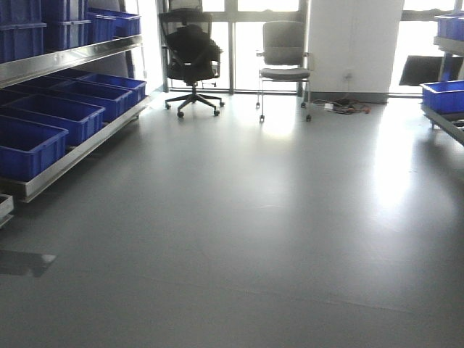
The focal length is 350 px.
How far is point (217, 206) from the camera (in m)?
1.946
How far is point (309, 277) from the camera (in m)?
1.407
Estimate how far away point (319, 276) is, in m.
1.407
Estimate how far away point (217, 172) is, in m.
2.275
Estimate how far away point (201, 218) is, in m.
1.827
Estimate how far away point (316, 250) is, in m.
1.553
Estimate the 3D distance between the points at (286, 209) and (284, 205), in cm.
5.1
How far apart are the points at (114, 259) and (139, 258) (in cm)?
10.7
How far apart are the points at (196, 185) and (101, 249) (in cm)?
73.0
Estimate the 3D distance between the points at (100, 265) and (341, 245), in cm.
104.4
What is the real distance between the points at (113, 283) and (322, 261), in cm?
85.6
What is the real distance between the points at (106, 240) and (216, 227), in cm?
52.0
